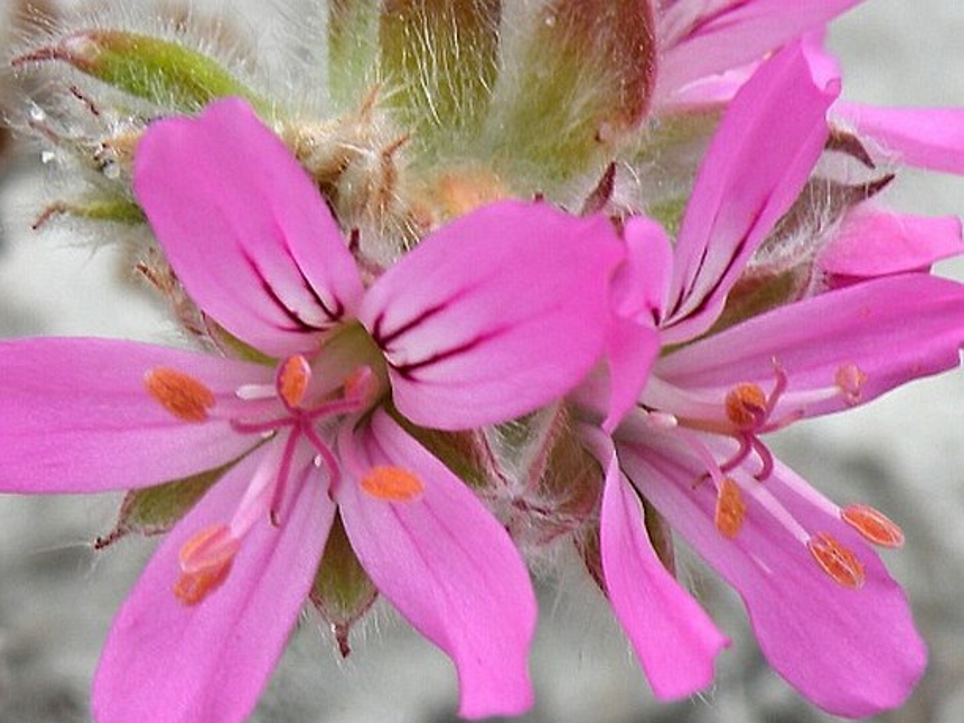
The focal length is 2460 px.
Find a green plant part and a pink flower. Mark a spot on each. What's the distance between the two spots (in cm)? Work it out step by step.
Green plant part: pixel (148, 68), depth ≈ 8.7 cm
Pink flower: pixel (284, 429), depth ≈ 8.1 cm
Difference in the image plane ≈ 1.4 cm
Depth difference = 8.7 − 8.1 = 0.6 cm
Straight-line distance = √(difference in the image plane² + depth difference²) = √(1.4² + 0.6²) = 1.5 cm
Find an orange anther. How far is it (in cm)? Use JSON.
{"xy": [180, 393], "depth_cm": 7.9}
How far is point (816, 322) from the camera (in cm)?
8.2
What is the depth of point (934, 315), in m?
0.082
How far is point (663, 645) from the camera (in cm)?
7.5
